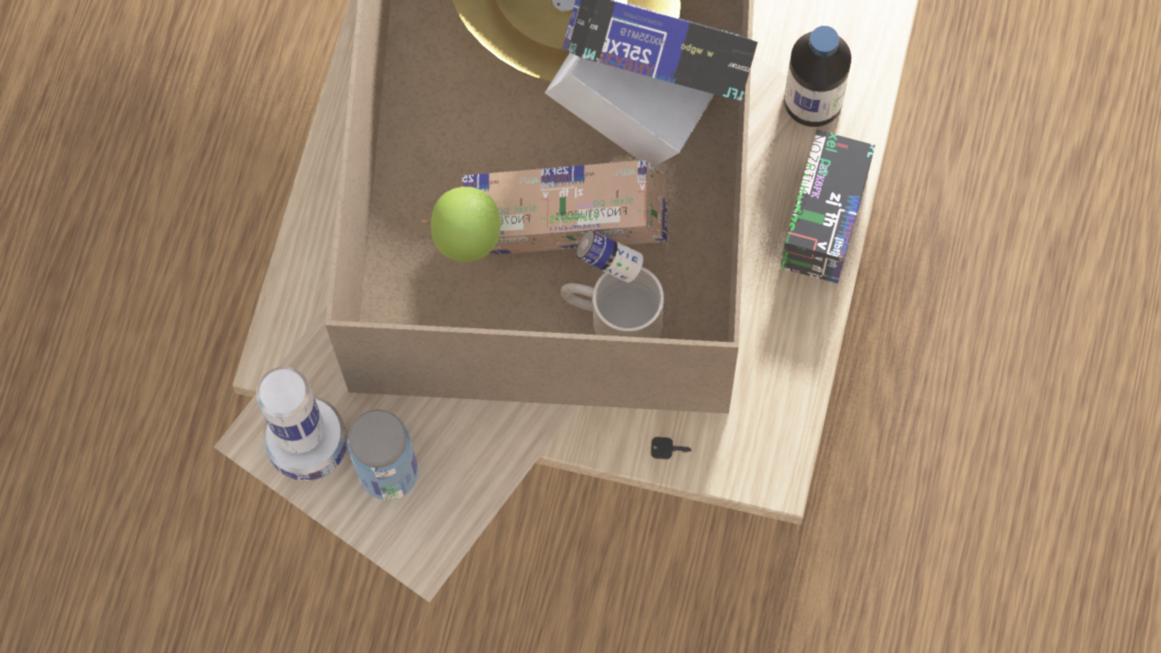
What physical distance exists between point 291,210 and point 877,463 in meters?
1.109

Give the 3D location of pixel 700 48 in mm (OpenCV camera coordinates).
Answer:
(118, -272, 2424)

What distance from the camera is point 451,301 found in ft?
8.620

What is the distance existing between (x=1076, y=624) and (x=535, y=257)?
3.709 ft

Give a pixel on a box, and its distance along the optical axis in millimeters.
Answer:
(660, 46), 2416 millimeters

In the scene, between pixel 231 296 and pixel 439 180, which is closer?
pixel 439 180

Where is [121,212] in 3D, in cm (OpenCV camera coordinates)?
(-66.4, -16.5, 358.2)

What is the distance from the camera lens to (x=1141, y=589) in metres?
3.382

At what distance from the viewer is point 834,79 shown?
2585mm

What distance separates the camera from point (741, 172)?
244.4cm

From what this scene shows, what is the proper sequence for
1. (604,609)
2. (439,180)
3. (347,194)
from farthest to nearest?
(604,609) > (439,180) > (347,194)

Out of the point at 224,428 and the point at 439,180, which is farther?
the point at 224,428

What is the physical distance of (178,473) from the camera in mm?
3454

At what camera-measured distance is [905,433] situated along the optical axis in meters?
3.458

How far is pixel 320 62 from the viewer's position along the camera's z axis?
3.654 m

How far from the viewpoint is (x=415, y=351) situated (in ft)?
8.046

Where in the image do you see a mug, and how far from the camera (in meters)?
(622, 305), 2.619 meters

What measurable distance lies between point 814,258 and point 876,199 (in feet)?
3.322

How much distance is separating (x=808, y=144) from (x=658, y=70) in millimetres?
318
